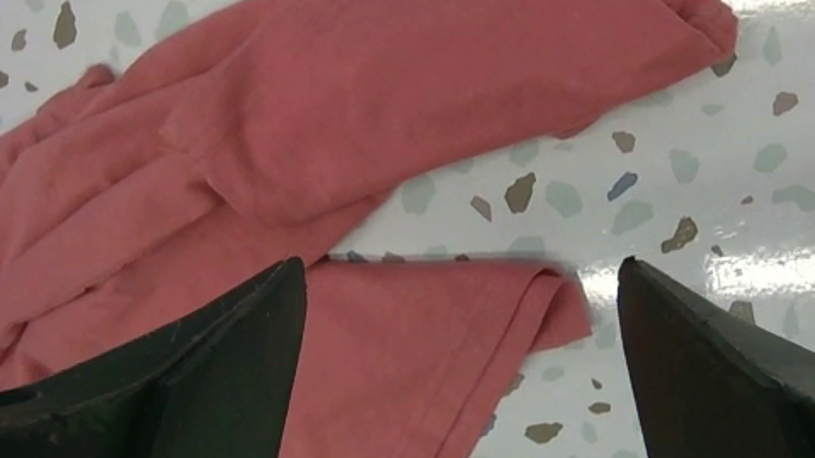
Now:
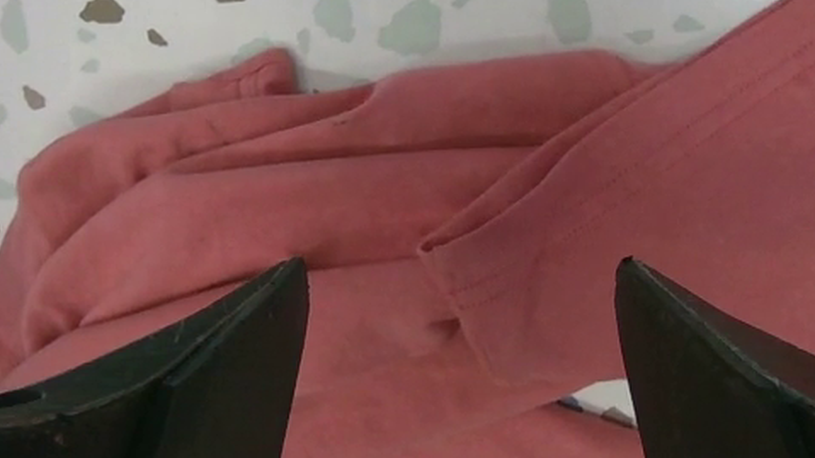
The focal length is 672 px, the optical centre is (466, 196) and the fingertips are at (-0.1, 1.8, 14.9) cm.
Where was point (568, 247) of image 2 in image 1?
[259, 106]
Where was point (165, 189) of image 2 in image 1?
[24, 159]
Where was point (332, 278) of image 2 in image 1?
[128, 178]
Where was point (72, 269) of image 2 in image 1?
out of view
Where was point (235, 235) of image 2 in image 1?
[71, 175]
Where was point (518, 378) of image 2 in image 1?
[259, 212]
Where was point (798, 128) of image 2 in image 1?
out of view
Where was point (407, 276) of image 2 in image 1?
[169, 159]
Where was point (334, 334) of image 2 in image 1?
[131, 212]
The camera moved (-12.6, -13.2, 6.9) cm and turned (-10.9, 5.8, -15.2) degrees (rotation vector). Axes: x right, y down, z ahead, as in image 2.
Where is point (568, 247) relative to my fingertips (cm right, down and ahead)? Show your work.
Same point in image 1: (259, 106)
Lens distortion: small
Without the rotation = (259, 106) rotated by (10.9, -5.8, 15.2) degrees = (221, -100)
Shift in x = 221 - 568 = -347 px
Pixels from centre = 221 - 466 = -245 px
Depth = (focal length * move right - pixels from centre * move ahead) / shift = (672 * (-12.6) - (-245) * 6.9) / (-347) = (-8467.2 - (-1690.5)) / (-347) = -6776.7 / (-347) = 19.5 cm
Right of the camera = (x - centre x) * depth / focal length = (568 - 466) * 19.5 / 672 = 3.0 cm
Down from the camera = (y - centre y) * depth / focal length = (247 - 196) * 19.5 / 672 = 1.5 cm
Offset = (right, down, depth) - fingertips = (3.0, 1.5, 19.5) - (-0.1, 1.8, 14.9) = (3.1, -0.3, 4.6) cm
Between the fingers? no
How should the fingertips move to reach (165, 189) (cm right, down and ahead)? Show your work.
Same point in image 1: (24, 159)
Lens distortion: small
Without the rotation = (24, 159) rotated by (10.9, -5.8, 15.2) degrees = (-58, -120)
Shift in y = -120 - 189 = -309 px
Pixels from centre = -120 - 196 = -316 px
Depth = (focal length * move down - pixels from centre * move ahead) / shift = (672 * (-13.2) - (-316) * 6.9) / (-309) = (-8870.4 - (-2180.4)) / (-309) = -6690 / (-309) = 21.7 cm
Right of the camera = (x - centre x) * depth / focal length = (165 - 466) * 21.7 / 672 = -9.7 cm
Down from the camera = (y - centre y) * depth / focal length = (189 - 196) * 21.7 / 672 = -0.2 cm
Offset = (right, down, depth) - fingertips = (-9.7, -0.2, 21.7) - (-0.1, 1.8, 14.9) = (-9.6, -2.0, 6.8) cm
Between the fingers? no
